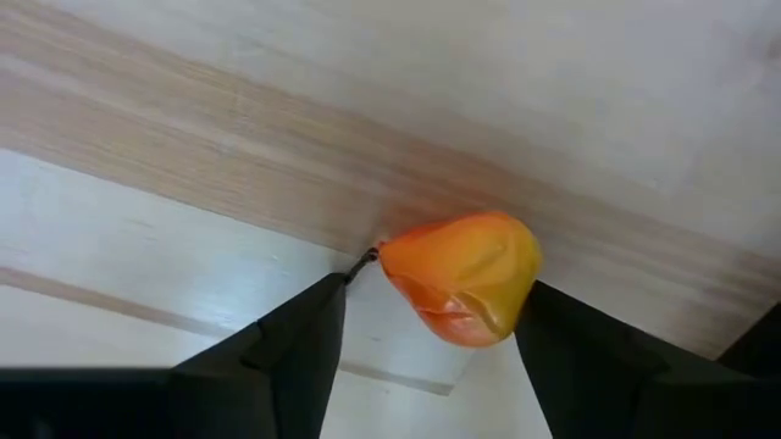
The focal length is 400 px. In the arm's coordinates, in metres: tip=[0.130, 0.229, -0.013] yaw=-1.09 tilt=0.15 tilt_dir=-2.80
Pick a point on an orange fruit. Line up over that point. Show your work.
Orange fruit: at (464, 278)
Where the gripper would land: (430, 287)
Error right in the image ≈ 0.005 m
Error up in the image ≈ 0.016 m
Image right, in the arm's axes = (cos(yaw), sin(yaw)) = (cos(-1.09), sin(-1.09)) = (0.462, -0.887)
Image up, in the arm's axes = (-sin(yaw), cos(yaw)) = (0.887, 0.462)
Move = error right · image right + error up · image up = 0.005 · (0.462, -0.887) + 0.016 · (0.887, 0.462) = (0.017, 0.003) m
Target = tip + move = (0.130, 0.229) + (0.017, 0.003) = (0.147, 0.232) m
Length of the move = √(0.017² + 0.003²) = 0.017 m
Lined up already (within 0.02 m)? 0.017 < 0.02, so yes
